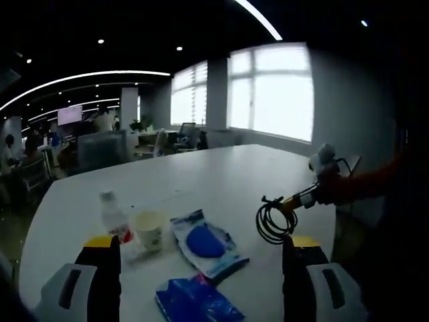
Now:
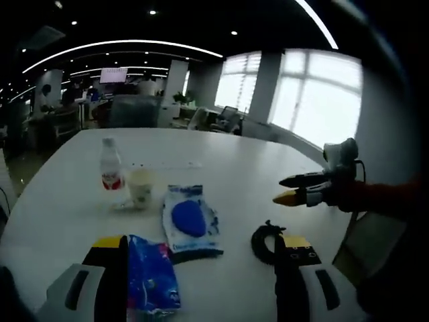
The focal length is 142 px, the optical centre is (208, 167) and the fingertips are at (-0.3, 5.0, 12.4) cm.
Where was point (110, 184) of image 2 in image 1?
[121, 238]
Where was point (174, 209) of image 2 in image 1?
[188, 240]
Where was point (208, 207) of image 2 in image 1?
[215, 227]
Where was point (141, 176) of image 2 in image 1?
[148, 220]
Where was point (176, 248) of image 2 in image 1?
[210, 273]
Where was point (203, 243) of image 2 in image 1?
[229, 260]
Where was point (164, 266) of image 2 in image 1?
[211, 292]
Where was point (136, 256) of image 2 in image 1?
[185, 295]
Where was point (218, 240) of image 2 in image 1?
[239, 252]
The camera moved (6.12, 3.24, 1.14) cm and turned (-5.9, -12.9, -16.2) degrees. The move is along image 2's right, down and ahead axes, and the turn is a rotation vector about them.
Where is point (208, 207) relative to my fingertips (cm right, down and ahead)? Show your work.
Same point in image 1: (215, 227)
Lens distortion: small
With the camera's turn undone = (215, 227) rotated by (5.9, 12.9, 16.2) degrees = (232, 216)
Shift in x = 232 - 208 = 24 px
Pixels from centre = 232 - 208 = 24 px
Depth = (focal length * move right - pixels from centre * move ahead) / shift = (142 * 6.12 - 24 * 1.14) / 24 = (869.04 - 27.36) / 24 = 841.68 / 24 = 35.1 cm
Right of the camera: about 0.2 cm
Down from the camera: about 10.1 cm
From the fingertips = (right, down, depth) - fingertips = (0.2, 10.1, 35.1) - (-0.3, 5.0, 12.4) = (0.5, 5.1, 22.7) cm
Between the fingers? no
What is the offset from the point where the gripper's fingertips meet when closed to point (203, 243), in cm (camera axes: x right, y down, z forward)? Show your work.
Same point in image 1: (229, 260)
Lens distortion: large, but it has little effect on this depth
With the camera's turn undone = (229, 260) rotated by (5.9, 12.9, 16.2) degrees = (236, 250)
Shift in x = 236 - 203 = 33 px
Pixels from centre = 236 - 208 = 28 px
Depth = (focal length * move right - pixels from centre * move ahead) / shift = (142 * 6.12 - 28 * 1.14) / 33 = (869.04 - 31.92) / 33 = 837.12 / 33 = 25.4 cm
Right of the camera: about -0.9 cm
Down from the camera: about 15.1 cm
From the fingertips = (right, down, depth) - fingertips = (-0.9, 15.1, 25.4) - (-0.3, 5.0, 12.4) = (-0.6, 10.1, 13.0) cm
Between the fingers? no
